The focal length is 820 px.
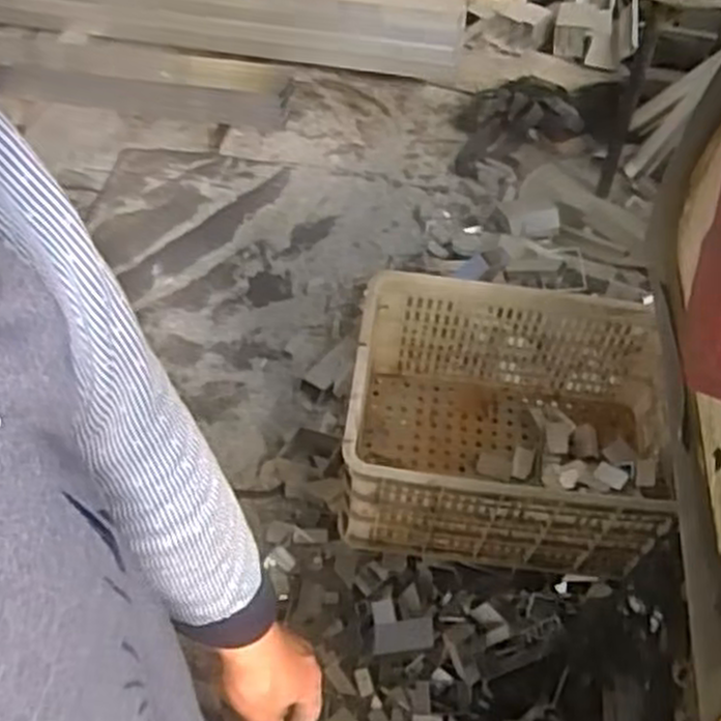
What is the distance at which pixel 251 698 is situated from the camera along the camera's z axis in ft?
1.980

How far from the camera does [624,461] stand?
4.173ft

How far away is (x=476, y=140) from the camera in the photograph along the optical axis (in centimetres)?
223.9

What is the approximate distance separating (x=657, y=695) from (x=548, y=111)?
1.585 m

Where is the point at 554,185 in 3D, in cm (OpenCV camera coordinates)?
(50.2, -45.0, 210.7)

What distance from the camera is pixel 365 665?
132.4 centimetres

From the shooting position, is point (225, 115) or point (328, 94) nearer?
point (225, 115)

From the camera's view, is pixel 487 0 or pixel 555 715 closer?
pixel 555 715

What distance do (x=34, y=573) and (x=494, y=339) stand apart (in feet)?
3.633

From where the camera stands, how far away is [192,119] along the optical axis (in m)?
2.144

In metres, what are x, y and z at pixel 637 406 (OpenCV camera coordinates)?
(0.451, 0.075, 1.312)

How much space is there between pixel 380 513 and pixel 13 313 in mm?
948

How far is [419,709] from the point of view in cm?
126.9

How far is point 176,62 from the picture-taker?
6.881 ft

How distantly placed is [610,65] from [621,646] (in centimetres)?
178.2

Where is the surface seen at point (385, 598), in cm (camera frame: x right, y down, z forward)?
(4.3, 39.9, 136.9)

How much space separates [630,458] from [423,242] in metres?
0.855

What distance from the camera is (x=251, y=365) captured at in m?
1.757

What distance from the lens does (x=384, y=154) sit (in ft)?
7.338

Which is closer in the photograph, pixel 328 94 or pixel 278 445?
pixel 278 445

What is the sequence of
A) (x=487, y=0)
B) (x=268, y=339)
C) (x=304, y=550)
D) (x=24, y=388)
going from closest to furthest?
(x=24, y=388) → (x=304, y=550) → (x=268, y=339) → (x=487, y=0)

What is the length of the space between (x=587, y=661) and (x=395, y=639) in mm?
307

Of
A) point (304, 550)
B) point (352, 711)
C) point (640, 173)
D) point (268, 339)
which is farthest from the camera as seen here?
point (640, 173)
